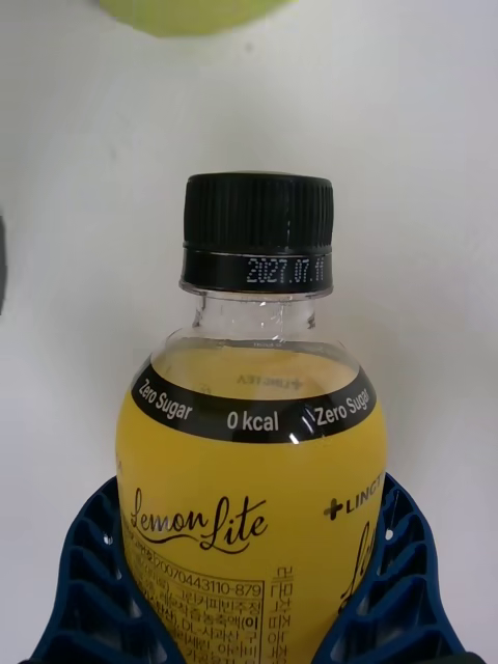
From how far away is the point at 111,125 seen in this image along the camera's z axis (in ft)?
0.623

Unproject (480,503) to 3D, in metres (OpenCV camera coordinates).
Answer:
(0.091, 0.067, 0.157)

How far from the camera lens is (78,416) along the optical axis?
0.210 meters

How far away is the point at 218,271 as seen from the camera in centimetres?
9.0

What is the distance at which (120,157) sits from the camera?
0.623 feet

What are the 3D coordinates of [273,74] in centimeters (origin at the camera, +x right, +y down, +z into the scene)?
(1.1, -10.6, 16.6)

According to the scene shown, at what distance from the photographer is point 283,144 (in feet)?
0.548

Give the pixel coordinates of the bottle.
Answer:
(254,447)

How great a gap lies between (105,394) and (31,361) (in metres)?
0.048

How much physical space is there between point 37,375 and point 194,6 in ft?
0.599

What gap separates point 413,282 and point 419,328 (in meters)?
0.018

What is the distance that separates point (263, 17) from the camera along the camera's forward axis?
0.161m

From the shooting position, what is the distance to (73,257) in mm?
203

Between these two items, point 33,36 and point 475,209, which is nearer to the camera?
point 475,209

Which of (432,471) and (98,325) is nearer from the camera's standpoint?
(432,471)

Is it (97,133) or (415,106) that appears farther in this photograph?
(97,133)

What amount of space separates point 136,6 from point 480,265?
16.2 cm

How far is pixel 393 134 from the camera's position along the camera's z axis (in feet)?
0.507
